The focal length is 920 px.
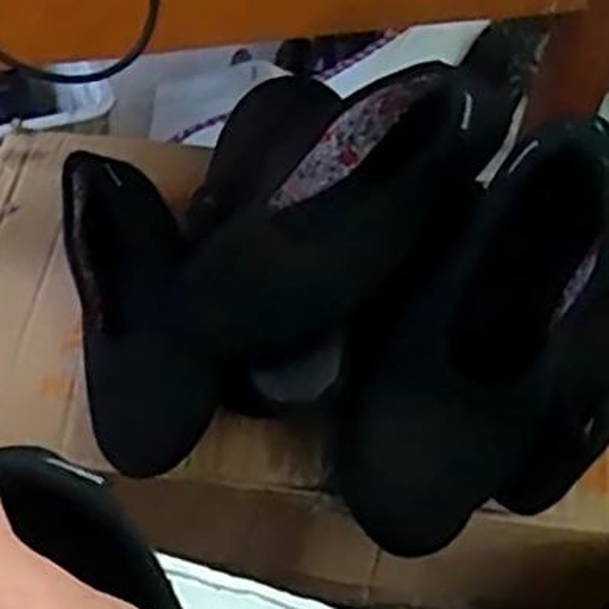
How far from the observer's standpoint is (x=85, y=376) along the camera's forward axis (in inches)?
24.83

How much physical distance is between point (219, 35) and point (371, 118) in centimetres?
11.3

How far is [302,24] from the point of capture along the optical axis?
1.942 ft

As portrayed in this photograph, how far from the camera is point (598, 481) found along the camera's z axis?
2.041 feet

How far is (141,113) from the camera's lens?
48.93 inches

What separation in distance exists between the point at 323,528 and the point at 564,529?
6.08 inches

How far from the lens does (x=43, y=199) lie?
2.517 feet

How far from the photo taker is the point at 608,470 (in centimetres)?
62.3

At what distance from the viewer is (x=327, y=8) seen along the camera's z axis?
0.581m

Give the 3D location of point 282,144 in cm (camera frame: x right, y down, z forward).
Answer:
(-1.5, -10.6, 60.4)

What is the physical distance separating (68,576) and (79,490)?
0.039m

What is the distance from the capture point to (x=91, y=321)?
636 mm

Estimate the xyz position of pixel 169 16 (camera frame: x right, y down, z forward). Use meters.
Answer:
(-0.085, -0.182, 0.563)

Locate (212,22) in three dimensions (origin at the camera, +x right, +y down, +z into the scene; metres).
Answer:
(-0.059, -0.181, 0.573)

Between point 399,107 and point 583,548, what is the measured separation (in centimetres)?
30.7

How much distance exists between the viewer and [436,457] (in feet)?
1.887
